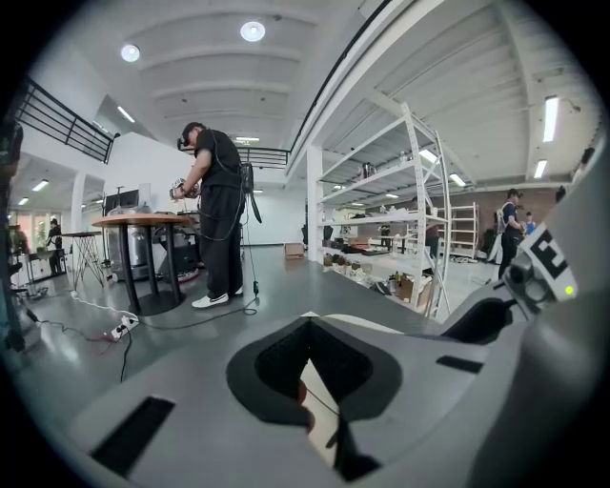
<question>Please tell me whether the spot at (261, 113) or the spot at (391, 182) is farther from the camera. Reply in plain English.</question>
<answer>Seen from the camera, of the spot at (261, 113) and the spot at (391, 182) the further one is the spot at (261, 113).</answer>
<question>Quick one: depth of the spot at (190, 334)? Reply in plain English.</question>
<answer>In camera coordinates, the spot at (190, 334) has a depth of 0.7 m.</answer>
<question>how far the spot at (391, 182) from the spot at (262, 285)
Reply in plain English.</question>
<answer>Measured in 3D, the distance from the spot at (391, 182) to the spot at (262, 285) is 1.9 m.</answer>
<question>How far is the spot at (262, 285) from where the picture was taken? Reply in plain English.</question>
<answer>From the viewpoint of this photo, the spot at (262, 285) is 1.6 m away.</answer>
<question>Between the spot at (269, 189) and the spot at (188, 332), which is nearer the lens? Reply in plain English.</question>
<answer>Looking at the spot at (188, 332) and the spot at (269, 189), the camera sits closer to the spot at (188, 332).</answer>
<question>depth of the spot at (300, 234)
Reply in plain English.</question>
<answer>Measured from the camera, the spot at (300, 234) is 6.2 m away.</answer>
